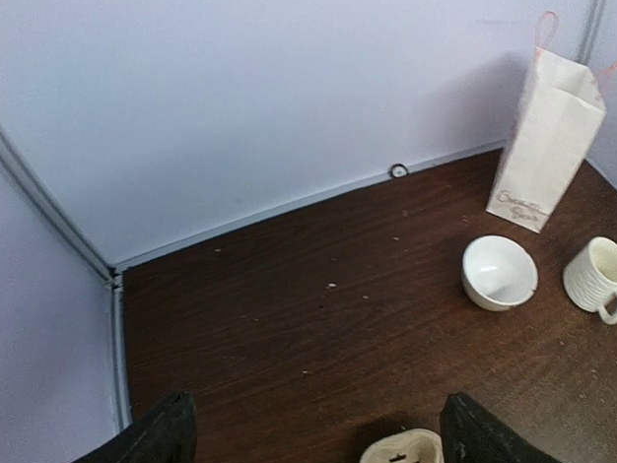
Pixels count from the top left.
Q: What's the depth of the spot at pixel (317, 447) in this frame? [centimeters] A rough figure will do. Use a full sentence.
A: The spot at pixel (317, 447) has a depth from the camera of 36 centimeters.
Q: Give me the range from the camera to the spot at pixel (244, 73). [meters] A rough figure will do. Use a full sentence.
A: The spot at pixel (244, 73) has a depth from the camera of 0.43 meters.
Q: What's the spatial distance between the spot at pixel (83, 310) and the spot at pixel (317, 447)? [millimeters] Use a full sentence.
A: The spot at pixel (83, 310) and the spot at pixel (317, 447) sit about 434 millimeters from each other.
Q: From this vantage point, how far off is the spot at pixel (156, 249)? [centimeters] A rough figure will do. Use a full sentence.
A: Relative to the camera, the spot at pixel (156, 249) sits at a depth of 60 centimeters.
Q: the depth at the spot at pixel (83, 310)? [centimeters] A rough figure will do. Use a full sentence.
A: Seen from the camera, the spot at pixel (83, 310) lies at a depth of 47 centimeters.
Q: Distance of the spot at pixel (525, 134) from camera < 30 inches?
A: yes
